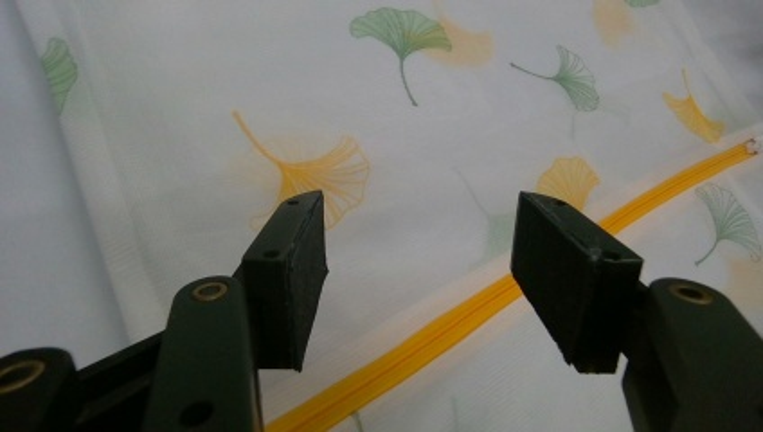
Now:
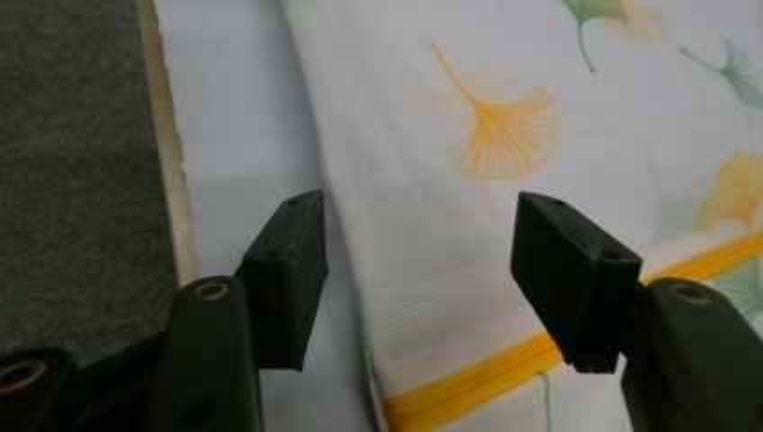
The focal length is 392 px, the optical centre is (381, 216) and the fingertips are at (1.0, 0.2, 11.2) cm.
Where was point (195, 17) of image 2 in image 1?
out of view
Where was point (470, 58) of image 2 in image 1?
[280, 118]
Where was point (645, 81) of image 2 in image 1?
[472, 103]
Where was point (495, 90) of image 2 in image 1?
[302, 148]
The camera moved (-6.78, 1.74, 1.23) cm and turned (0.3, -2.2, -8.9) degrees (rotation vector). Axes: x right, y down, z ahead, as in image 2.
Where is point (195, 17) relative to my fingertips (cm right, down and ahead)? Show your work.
Match in image 1: out of view, so can't triangulate
Estimated depth: about 13.1 cm
Right of the camera = (x - centre x) * depth / focal length = (195 - 381) * 13.1 / 392 = -6.2 cm
Down from the camera = (y - centre y) * depth / focal length = (17 - 216) * 13.1 / 392 = -6.7 cm
From the fingertips = (right, down, depth) - fingertips = (-6.2, -6.7, 13.1) - (1.0, 0.2, 11.2) = (-7.2, -6.9, 1.9) cm
Would the fingertips close on that exact spot? no
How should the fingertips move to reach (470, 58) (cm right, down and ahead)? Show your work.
Match in image 1: (280, 118)
Lens distortion: small
Corrected for the turn = (280, 118) rotated by (-0.3, 2.2, 8.9) degrees = (312, 108)
Disparity in x = 312 - 470 = -158 px
Pixels from centre = 312 - 381 = -69 px
Depth = (focal length * move right - pixels from centre * move ahead) / disparity = (392 * (-6.78) - (-69) * 1.23) / (-158) = (-2657.76 - (-84.87)) / (-158) = -2572.89 / (-158) = 16.3 cm
Right of the camera = (x - centre x) * depth / focal length = (470 - 381) * 16.3 / 392 = 3.7 cm
Down from the camera = (y - centre y) * depth / focal length = (58 - 216) * 16.3 / 392 = -6.6 cm
From the fingertips = (right, down, depth) - fingertips = (3.7, -6.6, 16.3) - (1.0, 0.2, 11.2) = (2.7, -6.8, 5.1) cm
Would the fingertips close on that exact spot? no
